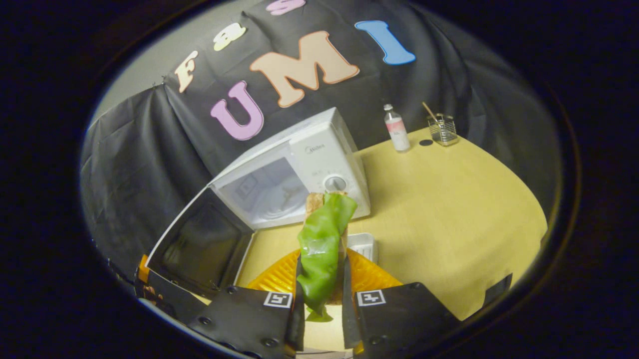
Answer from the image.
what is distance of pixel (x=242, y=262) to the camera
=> 387 mm
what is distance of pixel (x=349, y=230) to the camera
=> 351 mm
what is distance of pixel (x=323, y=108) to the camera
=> 580 mm
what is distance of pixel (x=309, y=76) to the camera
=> 491 mm
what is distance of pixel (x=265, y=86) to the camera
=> 532 mm
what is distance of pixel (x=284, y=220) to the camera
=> 454 mm
